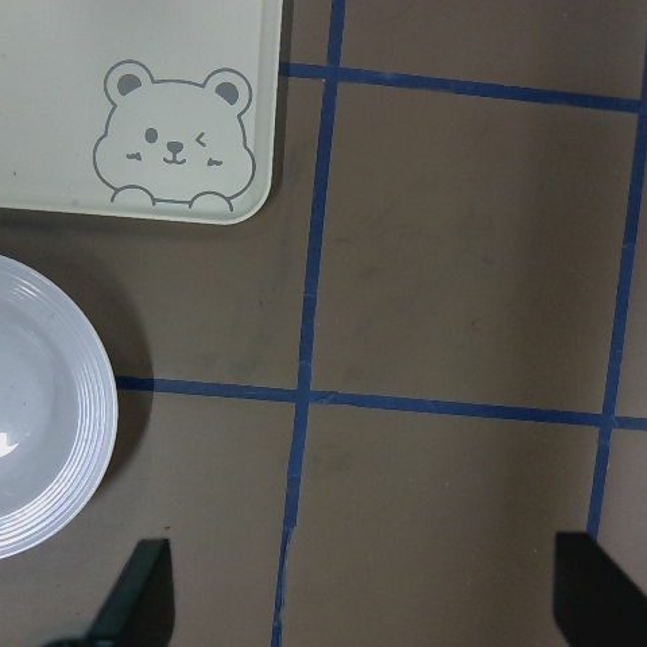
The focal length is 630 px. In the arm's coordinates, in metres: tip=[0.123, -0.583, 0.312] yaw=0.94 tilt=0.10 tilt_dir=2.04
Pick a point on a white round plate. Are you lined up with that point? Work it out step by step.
White round plate: pixel (0, 410)
Spot straight below the gripper: (311, 391)
Offset right in the image ≈ -0.230 m
Offset up in the image ≈ -0.008 m
Image right, in the arm's axes = (cos(yaw), sin(yaw)) = (cos(0.94), sin(0.94)) = (0.590, 0.808)
Image up, in the arm's axes = (-sin(yaw), cos(yaw)) = (-0.808, 0.590)
Move = offset right · image right + offset up · image up = -0.230 · (0.590, 0.808) + (-0.008) · (-0.808, 0.590) = (-0.129, -0.191) m
Target = tip + move = (0.123, -0.583) + (-0.129, -0.191) = (-0.006, -0.774) m
Distance to move = √((-0.129)² + (-0.191)²) = 0.230 m
Lined up (within 0.02 m)? 0.230 ≥ 0.02, so no
